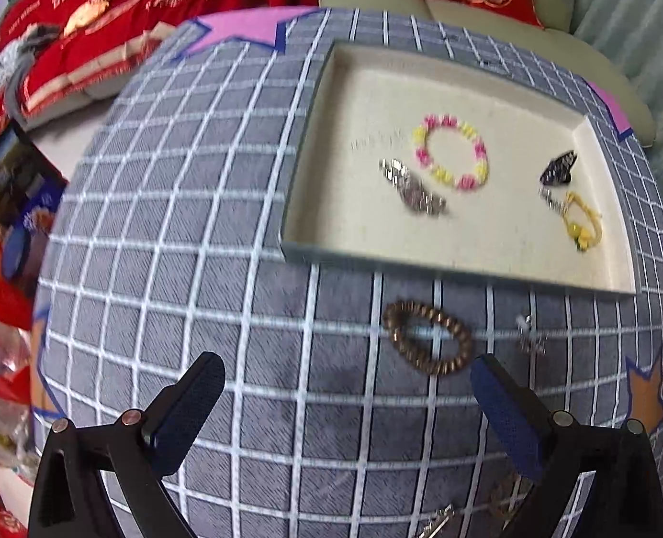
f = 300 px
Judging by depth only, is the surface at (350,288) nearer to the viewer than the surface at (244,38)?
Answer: Yes
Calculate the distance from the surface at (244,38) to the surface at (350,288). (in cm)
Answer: 32.6 centimetres
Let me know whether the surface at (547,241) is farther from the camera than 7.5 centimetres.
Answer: Yes
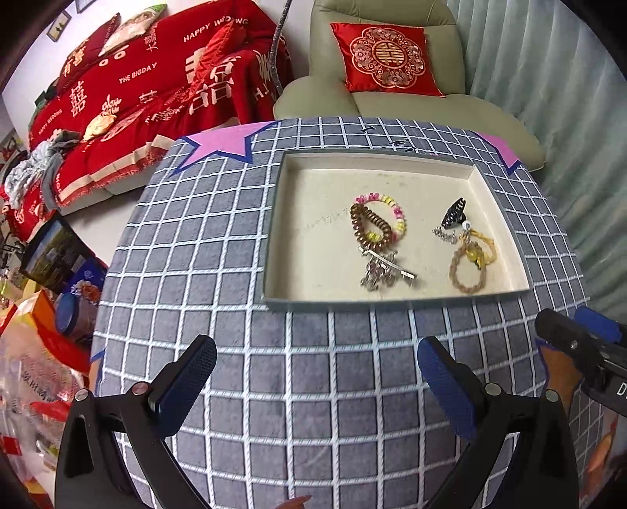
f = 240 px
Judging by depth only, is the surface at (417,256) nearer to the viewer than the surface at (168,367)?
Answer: No
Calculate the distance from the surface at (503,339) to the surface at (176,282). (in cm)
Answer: 37.4 centimetres
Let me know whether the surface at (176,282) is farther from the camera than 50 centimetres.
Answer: No
